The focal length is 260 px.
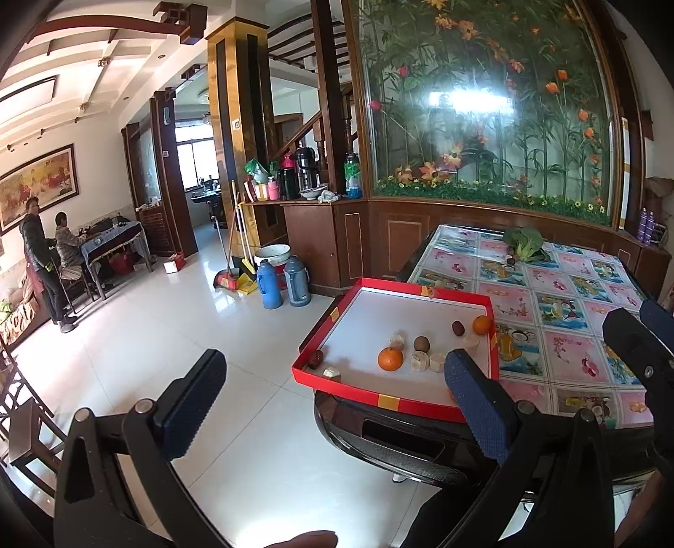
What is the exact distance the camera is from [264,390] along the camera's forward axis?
1.190 metres

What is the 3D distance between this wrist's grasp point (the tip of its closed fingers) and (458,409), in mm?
191

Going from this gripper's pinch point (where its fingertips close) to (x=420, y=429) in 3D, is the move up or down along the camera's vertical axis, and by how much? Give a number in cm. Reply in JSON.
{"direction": "down", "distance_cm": 13.7}

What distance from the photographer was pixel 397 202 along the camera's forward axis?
1.509m

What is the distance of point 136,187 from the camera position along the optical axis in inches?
126.99

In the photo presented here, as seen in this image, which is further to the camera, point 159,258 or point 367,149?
point 159,258

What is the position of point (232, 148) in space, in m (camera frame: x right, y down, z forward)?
(-0.833, -1.061, 1.821)

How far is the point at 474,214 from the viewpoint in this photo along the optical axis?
4.284ft

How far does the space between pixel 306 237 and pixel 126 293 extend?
2311 mm

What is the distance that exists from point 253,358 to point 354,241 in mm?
977

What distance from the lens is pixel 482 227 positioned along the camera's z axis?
4.332ft

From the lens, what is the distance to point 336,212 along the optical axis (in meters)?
1.591

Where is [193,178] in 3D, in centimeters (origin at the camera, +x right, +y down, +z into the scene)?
(-276.0, -195.4, 425.9)

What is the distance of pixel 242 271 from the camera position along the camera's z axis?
2.286 meters

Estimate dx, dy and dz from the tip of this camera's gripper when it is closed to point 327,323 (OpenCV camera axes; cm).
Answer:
(-1.1, 3.3, 26.1)

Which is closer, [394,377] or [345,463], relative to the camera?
[394,377]

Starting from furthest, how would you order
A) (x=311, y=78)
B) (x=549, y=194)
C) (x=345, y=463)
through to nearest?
(x=311, y=78), (x=549, y=194), (x=345, y=463)

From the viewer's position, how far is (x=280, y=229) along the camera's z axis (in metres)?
2.248

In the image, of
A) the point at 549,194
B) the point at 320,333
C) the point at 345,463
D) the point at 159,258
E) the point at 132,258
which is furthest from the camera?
the point at 159,258

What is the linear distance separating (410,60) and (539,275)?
1.439 m

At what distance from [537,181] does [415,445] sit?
160.1 cm

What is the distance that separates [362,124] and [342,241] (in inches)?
30.68

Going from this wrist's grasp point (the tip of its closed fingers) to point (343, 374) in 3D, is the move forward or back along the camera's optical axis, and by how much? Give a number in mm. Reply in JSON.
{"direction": "forward", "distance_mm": 192}

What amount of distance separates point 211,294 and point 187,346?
2.284ft

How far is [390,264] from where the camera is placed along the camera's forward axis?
173.1cm

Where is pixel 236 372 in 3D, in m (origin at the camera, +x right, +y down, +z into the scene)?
(-0.544, 0.525, 1.302)

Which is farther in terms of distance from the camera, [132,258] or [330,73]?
[132,258]
